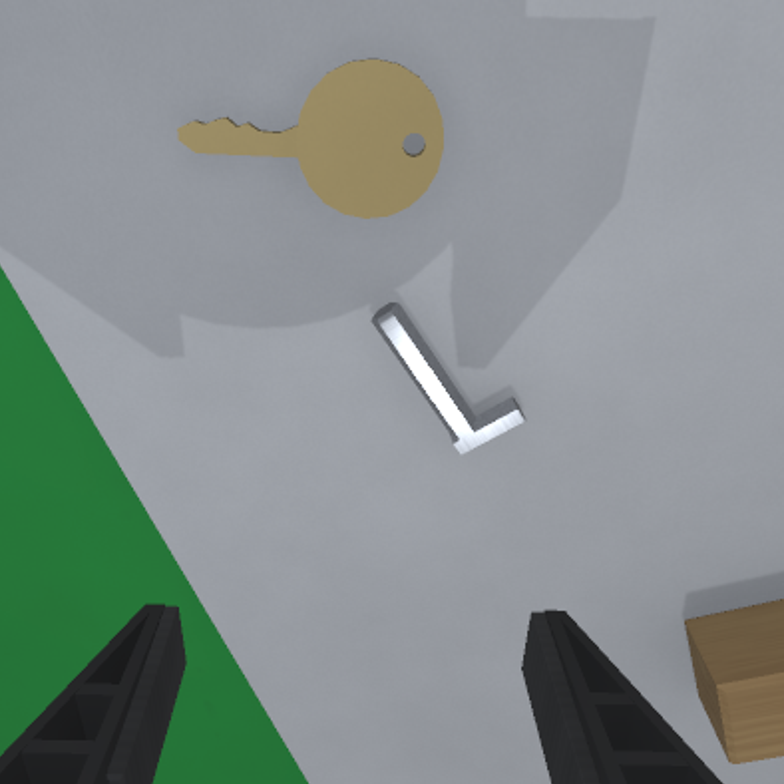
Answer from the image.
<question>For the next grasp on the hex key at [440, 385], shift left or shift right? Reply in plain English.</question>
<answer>In the photo, the hex key at [440, 385] is found to the right of the gripper.</answer>
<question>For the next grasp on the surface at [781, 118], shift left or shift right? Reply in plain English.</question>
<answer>In the photo, the surface at [781, 118] is found to the right of the gripper.</answer>
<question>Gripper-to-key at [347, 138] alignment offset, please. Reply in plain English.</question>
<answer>The in-plane displacement between the gripper axis and the key at [347, 138] amounts to 0.2 centimetres to the left and 6.6 centimetres up.</answer>
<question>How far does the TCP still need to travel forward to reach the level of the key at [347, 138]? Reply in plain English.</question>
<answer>The forward offset of the key at [347, 138] from the gripper's fingertips along the approach axis is 5.4 centimetres.</answer>
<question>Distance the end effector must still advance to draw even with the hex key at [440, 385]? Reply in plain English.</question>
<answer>Ignoring sideways offset, the hex key at [440, 385] is ahead of the fingertips along the approach axis by 5.2 centimetres.</answer>
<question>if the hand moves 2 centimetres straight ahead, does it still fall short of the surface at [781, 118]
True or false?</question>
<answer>true</answer>
